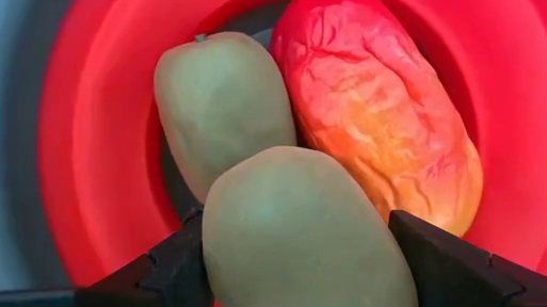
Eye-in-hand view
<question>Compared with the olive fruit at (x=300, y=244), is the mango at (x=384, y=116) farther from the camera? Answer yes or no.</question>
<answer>yes</answer>
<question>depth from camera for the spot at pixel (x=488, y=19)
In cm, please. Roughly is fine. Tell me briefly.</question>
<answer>12 centimeters.</answer>
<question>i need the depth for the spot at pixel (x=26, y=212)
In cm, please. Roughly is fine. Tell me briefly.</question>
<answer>The spot at pixel (x=26, y=212) sits about 10 centimeters away.</answer>
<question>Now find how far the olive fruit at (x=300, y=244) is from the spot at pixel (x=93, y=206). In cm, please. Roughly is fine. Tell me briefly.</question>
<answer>My estimate is 8 centimeters.</answer>
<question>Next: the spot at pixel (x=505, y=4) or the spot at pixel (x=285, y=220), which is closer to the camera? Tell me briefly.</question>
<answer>Should be the spot at pixel (x=285, y=220).</answer>
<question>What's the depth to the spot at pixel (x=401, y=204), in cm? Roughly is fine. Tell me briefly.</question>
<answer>Close to 12 centimeters.</answer>
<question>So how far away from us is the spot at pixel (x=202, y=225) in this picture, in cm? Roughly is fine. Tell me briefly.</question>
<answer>Estimated at 9 centimeters.</answer>
